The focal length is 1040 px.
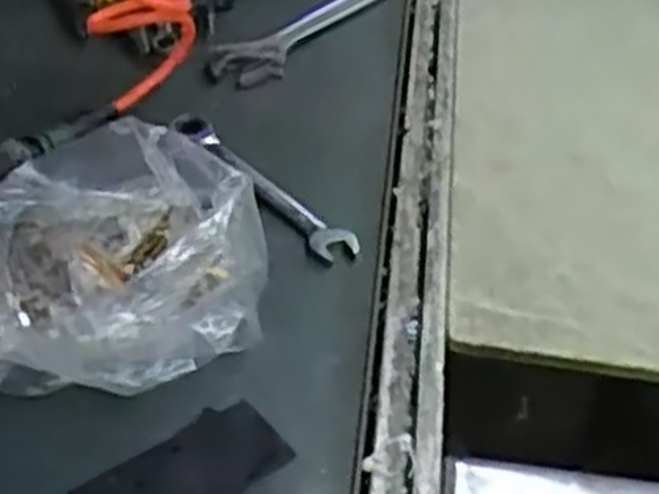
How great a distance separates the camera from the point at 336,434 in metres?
0.60

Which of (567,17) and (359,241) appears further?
(567,17)

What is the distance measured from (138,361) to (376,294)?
195 mm

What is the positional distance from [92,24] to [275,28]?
0.704ft

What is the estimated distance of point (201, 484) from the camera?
22.71 inches

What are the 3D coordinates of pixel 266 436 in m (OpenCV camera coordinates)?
(-0.037, 0.110, 0.600)

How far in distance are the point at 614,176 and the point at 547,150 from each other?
5.8cm

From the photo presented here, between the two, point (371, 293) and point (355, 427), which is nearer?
point (355, 427)

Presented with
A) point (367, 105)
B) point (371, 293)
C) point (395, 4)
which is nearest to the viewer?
point (371, 293)

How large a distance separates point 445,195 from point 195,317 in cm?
29.4

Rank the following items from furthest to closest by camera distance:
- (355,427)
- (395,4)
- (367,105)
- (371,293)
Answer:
(395,4)
(367,105)
(371,293)
(355,427)

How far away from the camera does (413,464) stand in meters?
0.60

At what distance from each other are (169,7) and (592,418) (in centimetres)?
65.7

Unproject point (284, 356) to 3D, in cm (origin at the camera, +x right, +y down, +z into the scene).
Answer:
(-2.8, 6.8, 64.3)

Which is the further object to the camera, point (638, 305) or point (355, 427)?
point (638, 305)

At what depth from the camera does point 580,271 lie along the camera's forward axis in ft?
2.50

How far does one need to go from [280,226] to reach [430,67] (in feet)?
0.98

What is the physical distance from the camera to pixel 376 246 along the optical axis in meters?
0.74

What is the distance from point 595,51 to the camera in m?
0.97

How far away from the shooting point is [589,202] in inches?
32.75

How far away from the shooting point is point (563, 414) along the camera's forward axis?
1.17m

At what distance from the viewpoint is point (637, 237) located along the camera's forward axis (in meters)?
0.80

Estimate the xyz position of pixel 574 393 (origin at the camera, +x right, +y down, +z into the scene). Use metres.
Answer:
(0.271, 0.163, 1.183)
